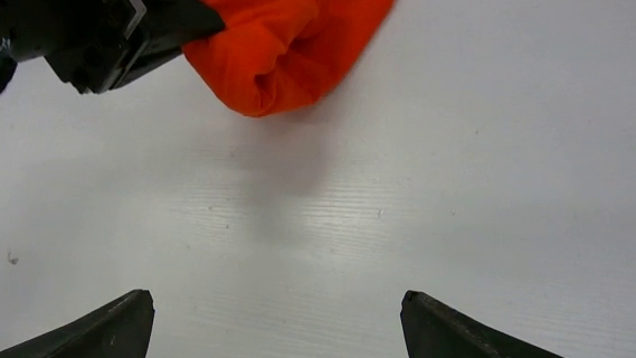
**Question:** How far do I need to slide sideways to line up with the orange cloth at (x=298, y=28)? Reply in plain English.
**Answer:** The horizontal offset in the image from the tool tip to the orange cloth is 0.6 in right.

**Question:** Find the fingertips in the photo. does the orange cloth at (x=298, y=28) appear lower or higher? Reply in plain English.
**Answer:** In the photo, the orange cloth at (x=298, y=28) appears higher than the fingertips.

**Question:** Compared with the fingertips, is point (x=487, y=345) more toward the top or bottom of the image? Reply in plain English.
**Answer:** Point (x=487, y=345) is closer to the bottom edge than the fingertips.

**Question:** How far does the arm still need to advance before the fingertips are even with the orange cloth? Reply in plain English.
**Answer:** Ignoring sideways offset, the orange cloth is ahead of the fingertips along the gripper's axis by 9.1 in.

